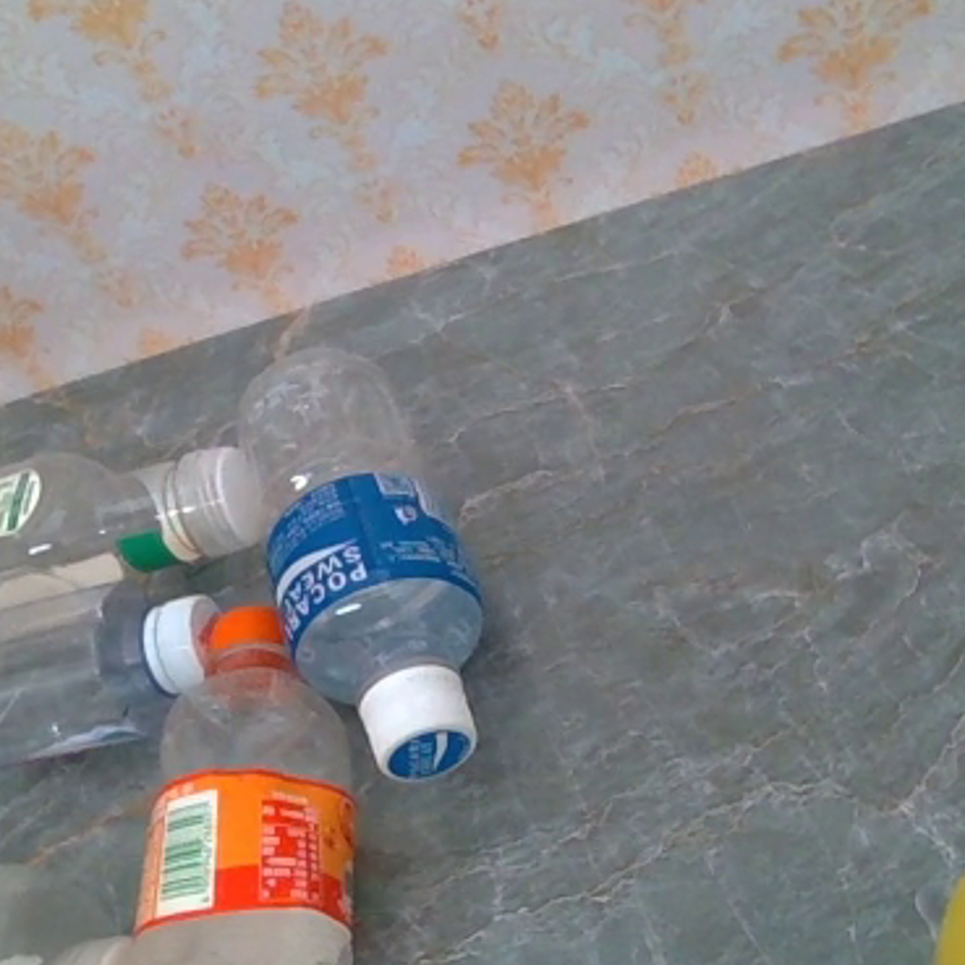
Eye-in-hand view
**In image coordinates, is the end effector's position left of the green-capped bottle at (11,526)?
A) No B) Yes**
A

**From the camera's view, does the green-capped bottle at (11,526) sit to the right or to the left of the blue Pocari bottle at (377,597)?
A) right B) left**
B

**Where is the orange bottle at (247,887) relative to the green-capped bottle at (11,526) in the image, left or right?
A) left B) right**
B

